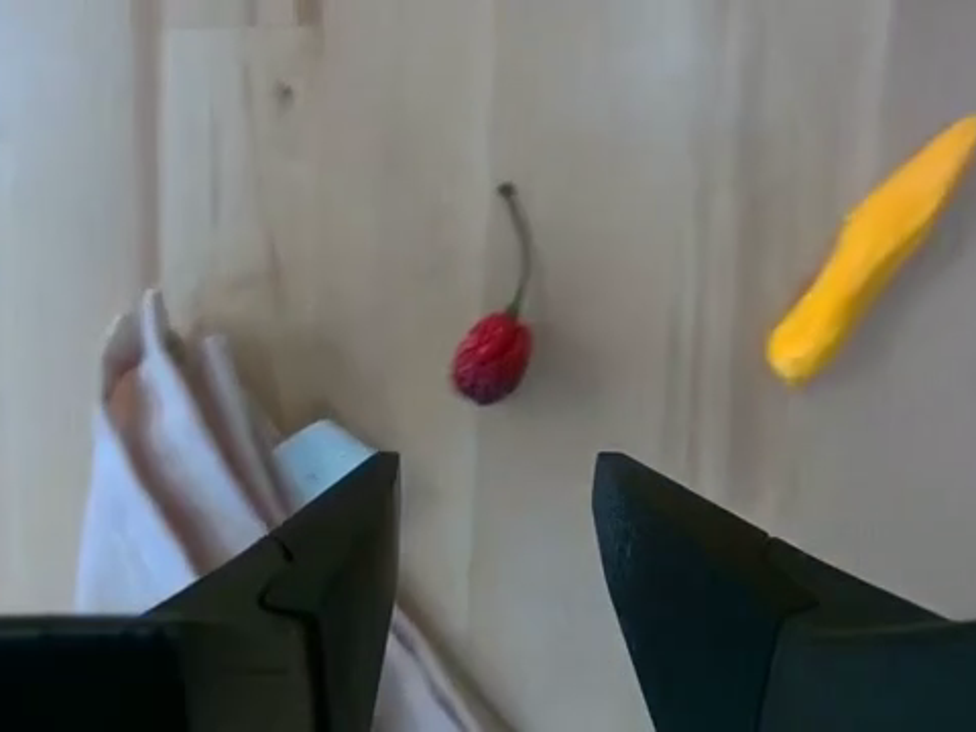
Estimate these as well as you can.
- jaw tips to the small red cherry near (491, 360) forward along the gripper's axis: 5.1 cm
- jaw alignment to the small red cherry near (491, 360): 0.1 cm left and 0.5 cm up
